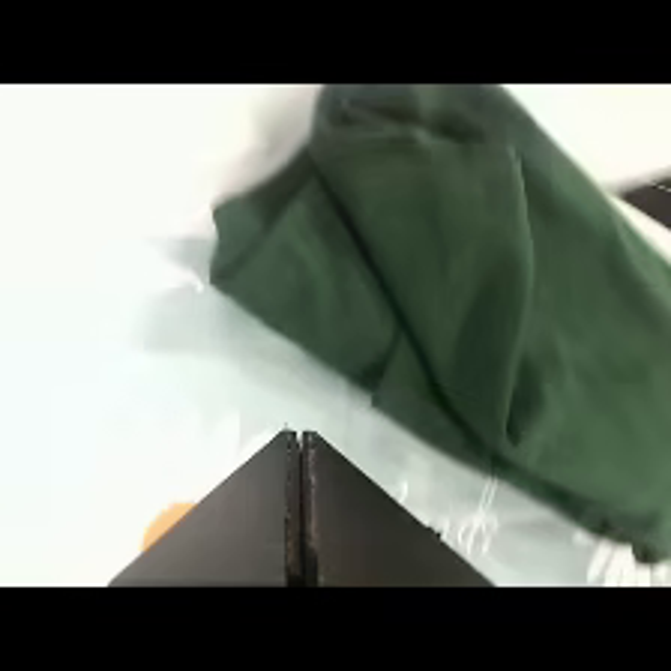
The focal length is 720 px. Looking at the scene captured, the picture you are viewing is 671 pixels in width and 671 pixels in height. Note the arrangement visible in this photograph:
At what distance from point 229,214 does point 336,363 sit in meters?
0.088

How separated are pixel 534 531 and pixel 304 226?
237 mm

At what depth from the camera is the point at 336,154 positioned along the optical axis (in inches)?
12.94

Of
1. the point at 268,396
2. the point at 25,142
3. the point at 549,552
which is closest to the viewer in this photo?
the point at 25,142

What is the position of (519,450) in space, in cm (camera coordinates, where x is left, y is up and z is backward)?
(-10.4, -5.2, -36.1)

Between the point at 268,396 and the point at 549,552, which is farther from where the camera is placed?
the point at 549,552

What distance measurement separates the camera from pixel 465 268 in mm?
339

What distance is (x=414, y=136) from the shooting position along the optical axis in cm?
33.2

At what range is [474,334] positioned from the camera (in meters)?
0.346

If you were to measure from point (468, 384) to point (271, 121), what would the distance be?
15.7 cm

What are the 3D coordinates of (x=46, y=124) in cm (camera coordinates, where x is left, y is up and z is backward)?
(10.5, 8.8, -28.4)

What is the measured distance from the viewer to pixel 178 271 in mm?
313

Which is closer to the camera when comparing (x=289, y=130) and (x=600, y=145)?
(x=289, y=130)

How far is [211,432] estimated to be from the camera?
0.322 m

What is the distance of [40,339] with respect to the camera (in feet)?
0.934

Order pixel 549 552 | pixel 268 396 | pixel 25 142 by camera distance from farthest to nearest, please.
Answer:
pixel 549 552, pixel 268 396, pixel 25 142

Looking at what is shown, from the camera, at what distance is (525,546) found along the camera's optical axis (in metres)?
0.426

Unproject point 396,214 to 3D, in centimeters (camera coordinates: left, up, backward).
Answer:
(-3.9, 6.1, -32.9)

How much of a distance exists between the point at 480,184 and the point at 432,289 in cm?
5.4

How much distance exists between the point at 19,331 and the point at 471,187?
0.207 metres

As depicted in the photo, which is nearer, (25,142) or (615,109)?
(25,142)

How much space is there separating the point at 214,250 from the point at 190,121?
0.186 feet

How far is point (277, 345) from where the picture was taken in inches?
13.34
